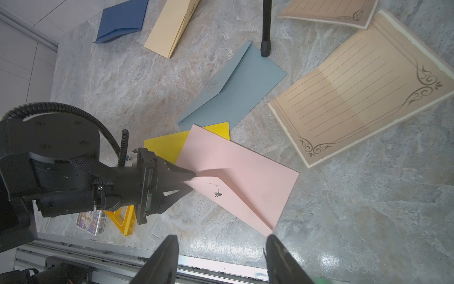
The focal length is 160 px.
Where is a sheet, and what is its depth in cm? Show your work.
Location: (382, 78)
Edges: (336, 49), (386, 128)
Size in the image = sqrt((386 - 336)^2 + (128 - 49)^2) = 93 px
Physical size ≈ 13.7 cm
Distance from the camera = focal length * physical size / size in the image = 160 * 13.7 / 93 = 23.6 cm
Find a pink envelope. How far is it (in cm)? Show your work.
Location: (254, 181)
Edges: (178, 156), (284, 205)
Size in the image = sqrt((284 - 178)^2 + (205 - 156)^2) = 117 px
Physical size ≈ 22.4 cm
Distance from the camera = focal length * physical size / size in the image = 160 * 22.4 / 117 = 30.6 cm
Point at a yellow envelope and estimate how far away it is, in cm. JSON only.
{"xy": [166, 146], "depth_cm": 36.5}
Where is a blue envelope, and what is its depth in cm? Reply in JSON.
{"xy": [249, 75], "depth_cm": 31.3}
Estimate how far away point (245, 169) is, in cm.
29.0
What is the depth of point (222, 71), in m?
0.34
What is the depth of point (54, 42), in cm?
68.2
